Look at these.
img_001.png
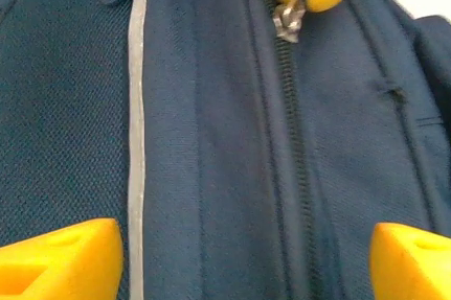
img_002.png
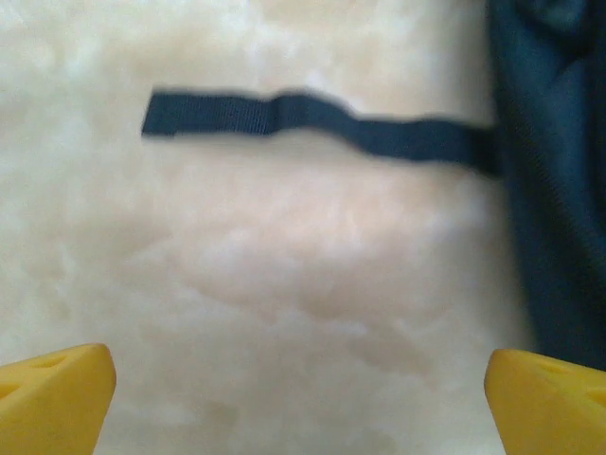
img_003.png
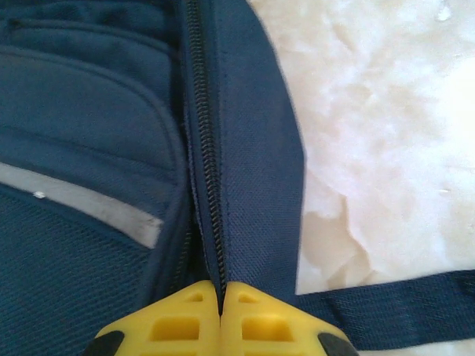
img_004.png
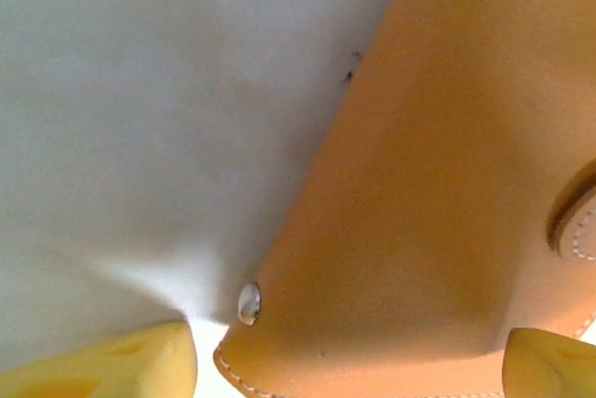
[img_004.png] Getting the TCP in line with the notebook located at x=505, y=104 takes 2.2 centimeters to the right and 4.9 centimeters up.
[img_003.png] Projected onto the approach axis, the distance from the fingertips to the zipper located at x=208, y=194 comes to 2.1 centimeters.
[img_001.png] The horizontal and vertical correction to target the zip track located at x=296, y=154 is 1.5 centimeters to the right and 0.1 centimeters up.
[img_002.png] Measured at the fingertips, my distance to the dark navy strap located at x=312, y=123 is 10.5 centimeters.
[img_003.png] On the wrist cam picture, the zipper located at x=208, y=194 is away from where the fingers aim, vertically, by 2.6 centimeters up.
